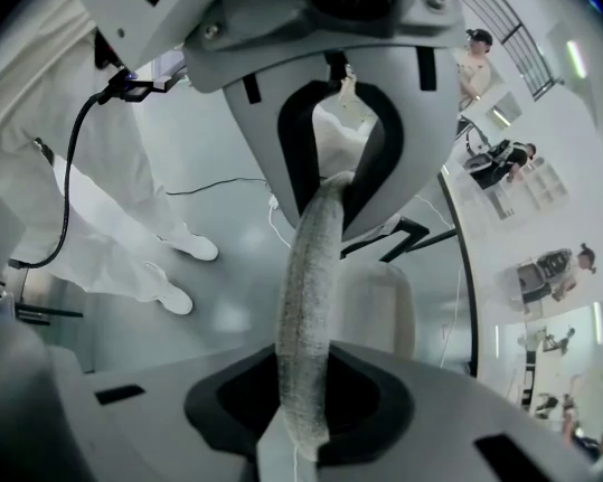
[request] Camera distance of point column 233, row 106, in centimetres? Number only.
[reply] 7
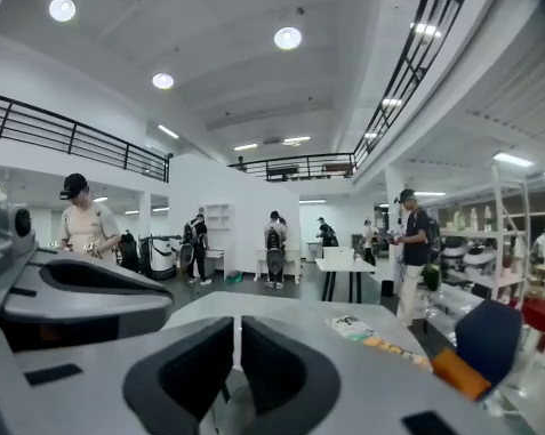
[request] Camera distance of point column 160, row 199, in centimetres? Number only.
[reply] 443
